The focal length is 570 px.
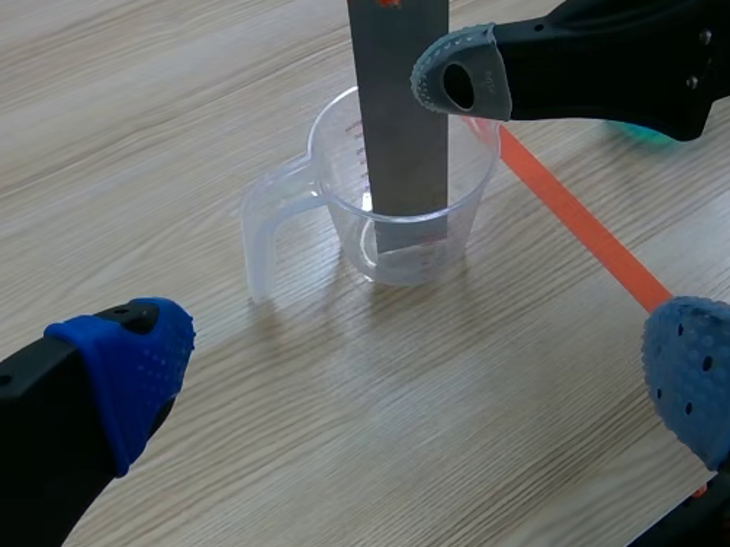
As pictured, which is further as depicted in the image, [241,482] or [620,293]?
[620,293]

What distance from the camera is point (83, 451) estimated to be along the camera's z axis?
89mm

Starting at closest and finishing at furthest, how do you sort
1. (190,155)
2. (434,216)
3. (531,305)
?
(434,216) → (531,305) → (190,155)

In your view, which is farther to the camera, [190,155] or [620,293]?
[190,155]

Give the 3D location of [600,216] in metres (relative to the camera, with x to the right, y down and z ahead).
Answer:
(0.147, -0.035, 0.355)

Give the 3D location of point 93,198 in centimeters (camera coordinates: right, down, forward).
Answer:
(-17.7, -4.9, 37.6)

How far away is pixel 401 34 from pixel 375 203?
91mm

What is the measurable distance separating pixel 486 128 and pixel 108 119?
278 mm

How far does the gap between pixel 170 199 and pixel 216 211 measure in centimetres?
3.3

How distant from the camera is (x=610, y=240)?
347mm

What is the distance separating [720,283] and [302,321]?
24.5 centimetres

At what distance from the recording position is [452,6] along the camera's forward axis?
461mm

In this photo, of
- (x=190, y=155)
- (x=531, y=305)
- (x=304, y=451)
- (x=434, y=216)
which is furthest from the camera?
(x=190, y=155)

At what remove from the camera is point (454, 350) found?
314 mm

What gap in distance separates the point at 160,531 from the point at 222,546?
0.104 ft

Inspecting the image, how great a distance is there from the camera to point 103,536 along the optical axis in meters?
0.271

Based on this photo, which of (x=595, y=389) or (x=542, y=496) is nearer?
(x=542, y=496)

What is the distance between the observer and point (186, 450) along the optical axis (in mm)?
291

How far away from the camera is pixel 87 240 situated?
1.180ft

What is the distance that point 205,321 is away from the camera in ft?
1.076

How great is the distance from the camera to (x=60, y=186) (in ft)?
1.253

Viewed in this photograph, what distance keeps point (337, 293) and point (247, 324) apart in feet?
0.179

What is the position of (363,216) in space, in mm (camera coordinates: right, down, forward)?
(-1, -26, 266)
